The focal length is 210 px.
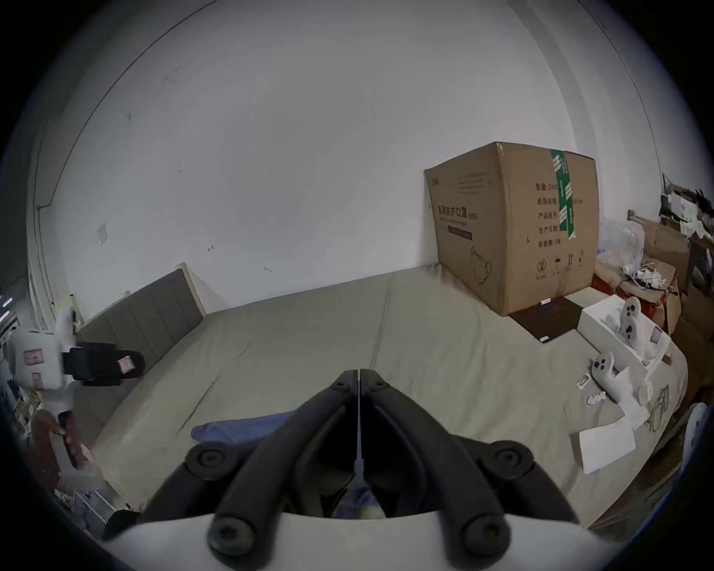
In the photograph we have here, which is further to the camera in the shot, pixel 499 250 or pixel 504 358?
pixel 499 250

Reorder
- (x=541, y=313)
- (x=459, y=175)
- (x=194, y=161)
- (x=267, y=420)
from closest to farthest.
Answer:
1. (x=267, y=420)
2. (x=541, y=313)
3. (x=459, y=175)
4. (x=194, y=161)

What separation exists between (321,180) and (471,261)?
769 mm

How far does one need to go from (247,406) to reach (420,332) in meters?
0.509

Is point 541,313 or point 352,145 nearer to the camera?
point 541,313

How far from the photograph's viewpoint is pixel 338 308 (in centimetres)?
84.1

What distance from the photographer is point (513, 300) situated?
52.3 centimetres

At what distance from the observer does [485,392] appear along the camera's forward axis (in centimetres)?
33.7

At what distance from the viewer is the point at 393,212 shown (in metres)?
1.006

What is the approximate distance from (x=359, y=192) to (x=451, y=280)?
1.949 ft

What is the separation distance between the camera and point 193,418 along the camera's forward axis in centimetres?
38.3

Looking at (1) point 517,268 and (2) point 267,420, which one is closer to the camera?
(2) point 267,420

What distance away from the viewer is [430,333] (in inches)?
22.15

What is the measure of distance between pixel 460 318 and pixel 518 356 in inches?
8.97

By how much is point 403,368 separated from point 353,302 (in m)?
0.435

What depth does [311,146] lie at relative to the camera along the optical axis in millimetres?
872

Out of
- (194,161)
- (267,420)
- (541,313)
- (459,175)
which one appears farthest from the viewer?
(194,161)

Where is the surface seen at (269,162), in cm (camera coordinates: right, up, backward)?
(-44.1, 62.4, -89.0)

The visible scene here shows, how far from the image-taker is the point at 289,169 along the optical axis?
2.991 feet

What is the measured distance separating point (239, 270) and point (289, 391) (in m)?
0.885

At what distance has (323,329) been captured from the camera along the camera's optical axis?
0.711 m

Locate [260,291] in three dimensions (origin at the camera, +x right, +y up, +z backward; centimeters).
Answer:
(-56.1, -3.1, -114.4)

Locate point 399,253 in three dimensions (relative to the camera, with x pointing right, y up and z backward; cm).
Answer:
(22.2, 17.0, -108.1)
